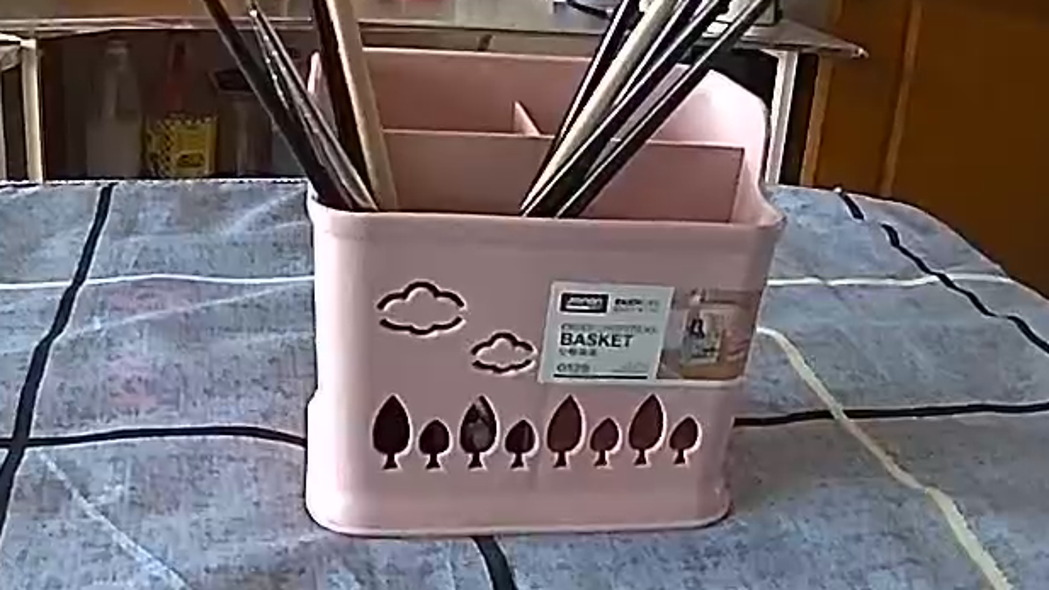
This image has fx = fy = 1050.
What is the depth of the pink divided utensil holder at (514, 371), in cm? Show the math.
Actual size: about 13.7 cm
Edges: (315, 291), (758, 300)
Size in the image = sqrt((758 - 315)^2 + (300 - 291)^2) = 443 px
Distance from the camera = focal length * actual size / size in the image = 1050 * 13.7 / 443 = 32.5 cm
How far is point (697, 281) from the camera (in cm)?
31.7
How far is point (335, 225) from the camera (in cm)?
29.3
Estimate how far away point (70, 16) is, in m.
1.164
